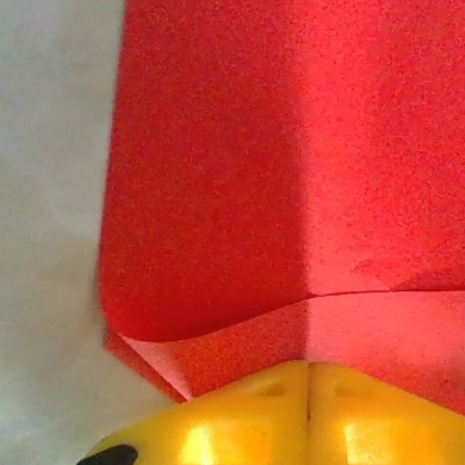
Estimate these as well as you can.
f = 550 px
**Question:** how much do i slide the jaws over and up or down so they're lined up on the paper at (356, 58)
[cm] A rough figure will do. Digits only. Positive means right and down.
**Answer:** [1, -5]

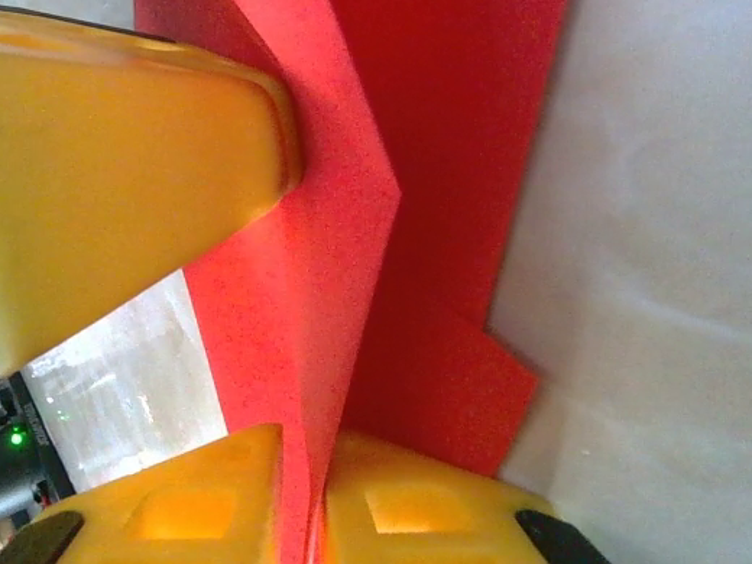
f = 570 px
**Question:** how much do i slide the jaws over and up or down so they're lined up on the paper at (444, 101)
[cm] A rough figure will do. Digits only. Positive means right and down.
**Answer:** [1, -6]

